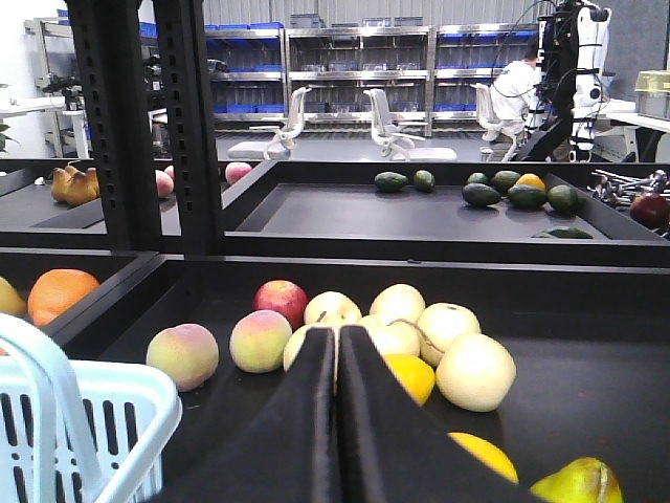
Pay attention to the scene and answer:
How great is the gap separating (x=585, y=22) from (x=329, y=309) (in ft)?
6.54

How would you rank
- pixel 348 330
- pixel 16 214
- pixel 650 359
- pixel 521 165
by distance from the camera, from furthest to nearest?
pixel 521 165, pixel 16 214, pixel 650 359, pixel 348 330

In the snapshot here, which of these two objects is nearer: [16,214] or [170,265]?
[170,265]

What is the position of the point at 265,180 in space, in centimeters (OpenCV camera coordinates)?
(-17.7, -14.7, 138.2)

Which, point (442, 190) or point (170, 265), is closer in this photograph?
point (170, 265)

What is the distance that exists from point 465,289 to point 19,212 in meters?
1.15

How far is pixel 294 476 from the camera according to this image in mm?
63

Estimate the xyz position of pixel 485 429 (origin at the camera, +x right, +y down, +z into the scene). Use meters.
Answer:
(0.156, 0.197, 0.531)

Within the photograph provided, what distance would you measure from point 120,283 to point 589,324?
2.185ft

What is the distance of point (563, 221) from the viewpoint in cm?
118.3

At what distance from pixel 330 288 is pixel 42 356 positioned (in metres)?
0.58

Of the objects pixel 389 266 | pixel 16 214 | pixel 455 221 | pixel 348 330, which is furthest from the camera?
pixel 16 214

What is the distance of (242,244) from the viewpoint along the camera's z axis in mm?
898

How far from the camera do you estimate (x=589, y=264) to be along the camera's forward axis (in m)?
0.85

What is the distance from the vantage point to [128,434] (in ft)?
1.25

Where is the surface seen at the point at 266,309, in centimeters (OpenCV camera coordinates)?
(-8.7, 9.8, 68.8)

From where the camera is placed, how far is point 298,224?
117.9 centimetres

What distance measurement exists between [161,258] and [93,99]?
0.861ft

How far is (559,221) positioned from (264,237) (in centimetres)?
69.9

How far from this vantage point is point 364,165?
154.3 cm

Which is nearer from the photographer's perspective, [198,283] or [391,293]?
[391,293]

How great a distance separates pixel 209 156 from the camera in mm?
843

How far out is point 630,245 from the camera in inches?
32.62
